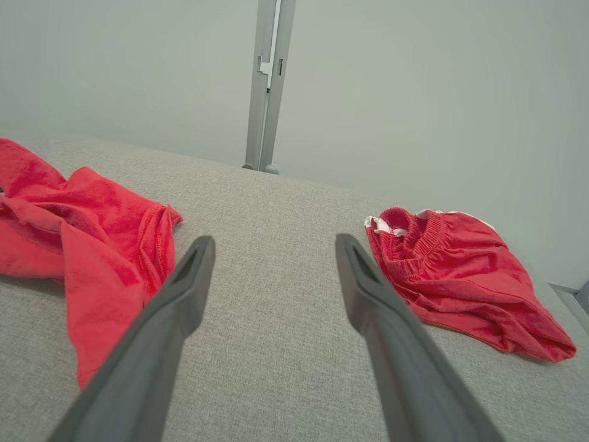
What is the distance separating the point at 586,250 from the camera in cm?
84.3

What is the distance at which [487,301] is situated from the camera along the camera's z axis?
27.6cm

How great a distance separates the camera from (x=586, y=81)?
0.65m

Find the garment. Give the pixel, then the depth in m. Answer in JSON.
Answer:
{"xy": [25, 208], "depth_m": 0.218}

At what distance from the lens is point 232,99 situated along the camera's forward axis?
743 mm

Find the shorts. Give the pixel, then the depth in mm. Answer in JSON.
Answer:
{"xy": [454, 277], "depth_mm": 303}

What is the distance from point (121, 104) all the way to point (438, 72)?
0.79 m

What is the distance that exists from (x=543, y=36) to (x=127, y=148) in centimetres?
82.2

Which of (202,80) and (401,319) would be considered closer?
(401,319)

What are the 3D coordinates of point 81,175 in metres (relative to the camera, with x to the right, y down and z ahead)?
(-0.221, -0.048, 0.292)

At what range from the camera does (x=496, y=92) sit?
26.91 inches

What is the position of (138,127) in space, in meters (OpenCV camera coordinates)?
(-0.437, -0.263, 0.805)

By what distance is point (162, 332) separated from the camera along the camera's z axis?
69 mm

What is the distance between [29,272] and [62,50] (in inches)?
31.82

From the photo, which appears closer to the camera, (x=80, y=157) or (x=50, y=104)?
(x=80, y=157)

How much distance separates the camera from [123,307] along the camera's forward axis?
17.3cm

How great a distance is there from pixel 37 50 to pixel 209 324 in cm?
95.2

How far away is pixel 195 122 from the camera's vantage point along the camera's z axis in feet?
2.56

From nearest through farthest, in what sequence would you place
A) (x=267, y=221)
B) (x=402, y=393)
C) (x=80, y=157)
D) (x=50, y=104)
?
(x=402, y=393), (x=267, y=221), (x=80, y=157), (x=50, y=104)
